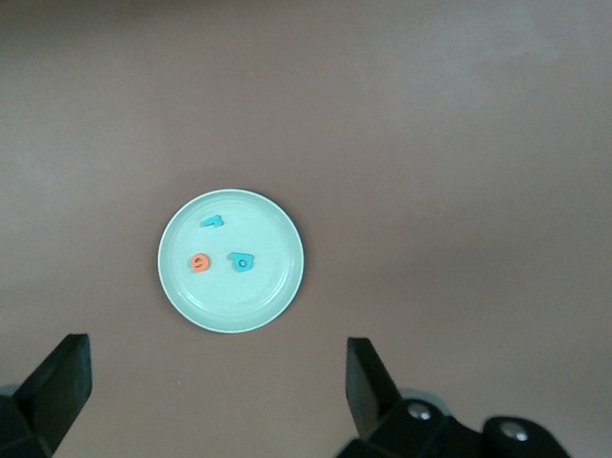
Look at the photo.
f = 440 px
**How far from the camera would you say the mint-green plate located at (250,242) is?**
62.1 cm.

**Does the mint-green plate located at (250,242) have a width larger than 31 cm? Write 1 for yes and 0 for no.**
0

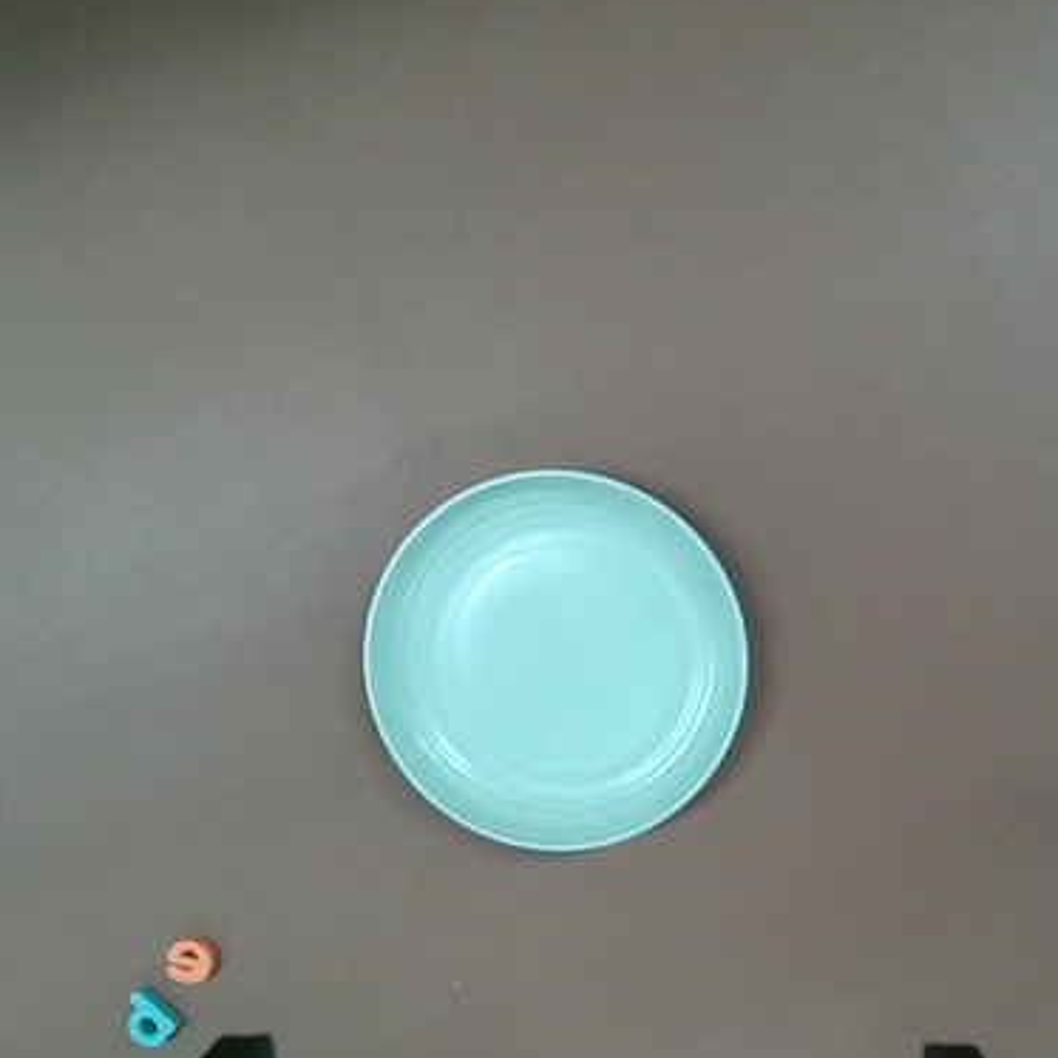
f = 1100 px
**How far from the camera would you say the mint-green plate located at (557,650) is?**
58.8 cm.

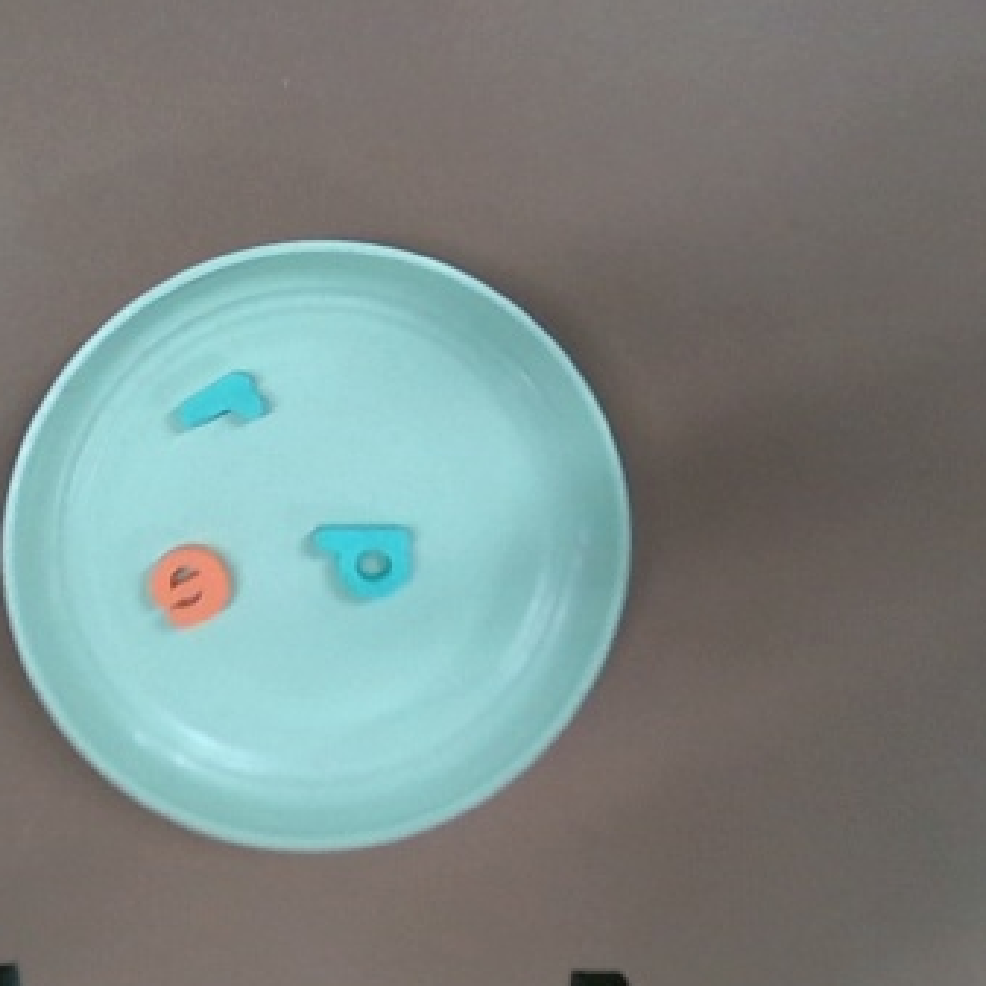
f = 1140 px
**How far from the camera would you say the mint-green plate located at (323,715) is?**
39.6 cm.

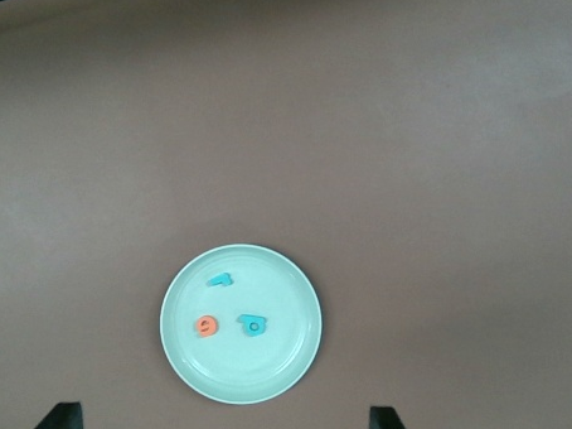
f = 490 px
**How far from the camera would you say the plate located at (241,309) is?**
62.2 cm.

